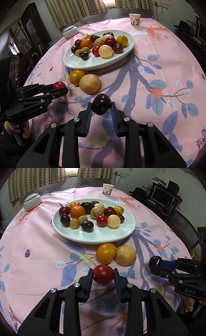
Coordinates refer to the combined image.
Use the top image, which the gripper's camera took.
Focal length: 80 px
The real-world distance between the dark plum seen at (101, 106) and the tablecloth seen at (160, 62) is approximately 7.5 inches.
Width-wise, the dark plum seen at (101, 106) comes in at 1.3 inches.
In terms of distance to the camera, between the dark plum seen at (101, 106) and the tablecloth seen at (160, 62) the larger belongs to the tablecloth.
